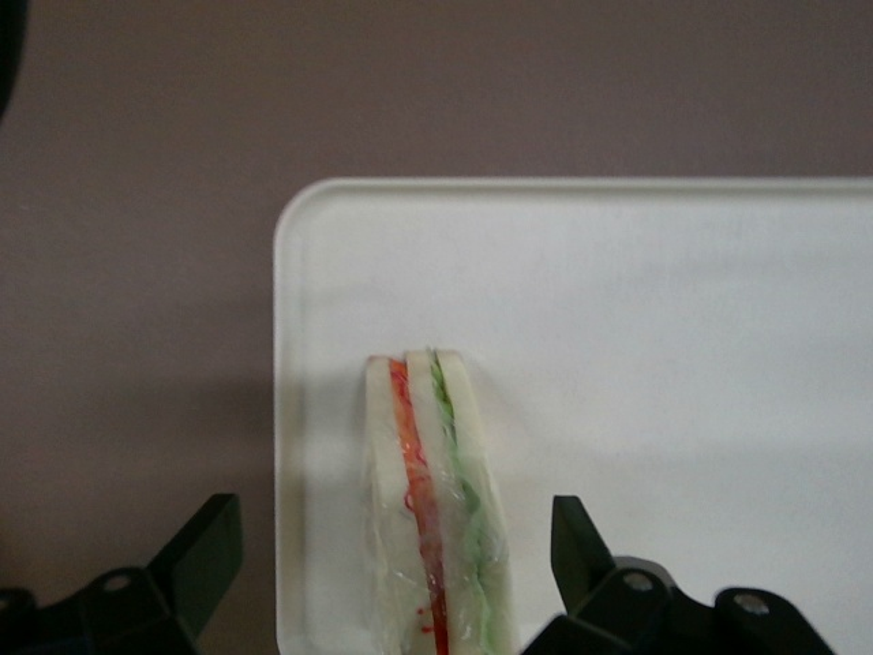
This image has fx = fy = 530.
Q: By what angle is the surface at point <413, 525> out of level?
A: 24 deg
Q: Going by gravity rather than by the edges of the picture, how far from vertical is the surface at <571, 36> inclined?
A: 90 deg
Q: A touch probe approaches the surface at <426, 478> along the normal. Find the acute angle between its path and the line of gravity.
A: 52 deg
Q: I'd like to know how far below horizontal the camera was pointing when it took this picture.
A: 86 deg
